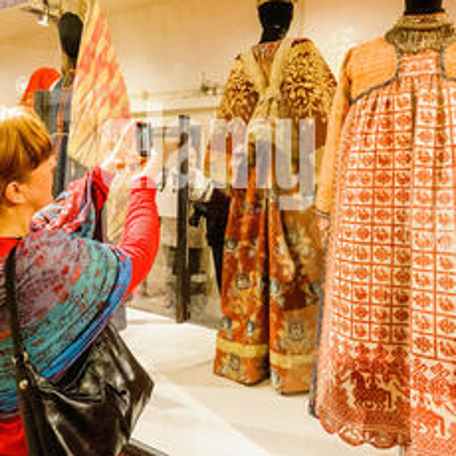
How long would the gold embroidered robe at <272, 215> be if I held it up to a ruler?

4.6 ft

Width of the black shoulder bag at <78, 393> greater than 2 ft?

no

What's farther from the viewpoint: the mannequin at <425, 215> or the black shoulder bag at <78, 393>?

the mannequin

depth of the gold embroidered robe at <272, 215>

6.8 ft

